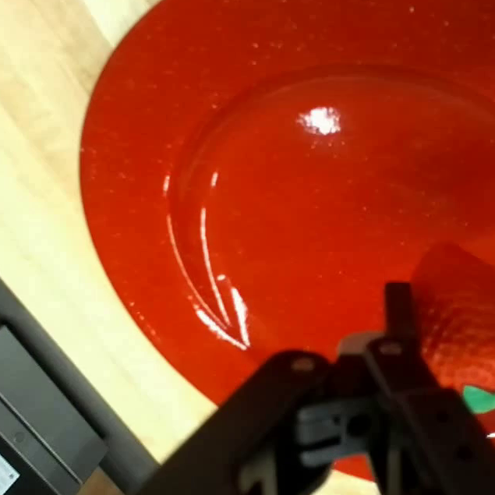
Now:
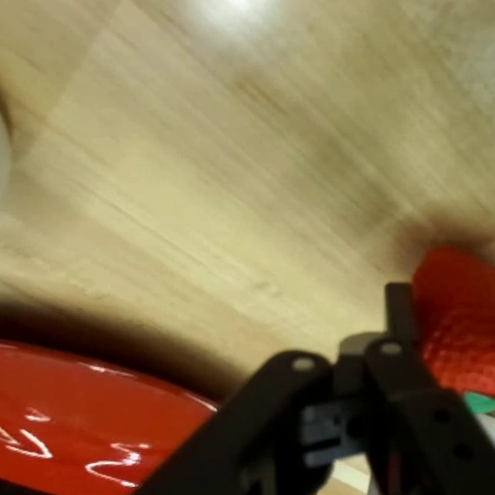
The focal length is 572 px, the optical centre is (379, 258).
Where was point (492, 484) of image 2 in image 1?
on the gripper
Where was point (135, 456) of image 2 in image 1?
hidden
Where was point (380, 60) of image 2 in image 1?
out of view
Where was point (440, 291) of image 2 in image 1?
moved
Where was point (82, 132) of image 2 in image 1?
out of view
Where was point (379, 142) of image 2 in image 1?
out of view
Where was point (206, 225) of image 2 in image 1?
out of view
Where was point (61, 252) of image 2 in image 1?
out of view
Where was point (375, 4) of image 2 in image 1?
out of view
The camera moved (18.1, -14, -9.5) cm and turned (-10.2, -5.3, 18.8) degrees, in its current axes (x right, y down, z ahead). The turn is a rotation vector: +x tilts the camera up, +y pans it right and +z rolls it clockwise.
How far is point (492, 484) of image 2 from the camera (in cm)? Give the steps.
Match in image 1: it moves with the camera, so can't triangulate
Depth by eye ≈ 7.7 cm
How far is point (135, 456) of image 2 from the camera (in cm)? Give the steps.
Match in image 1: hidden, so can't triangulate
Depth by eye ≈ 37.5 cm
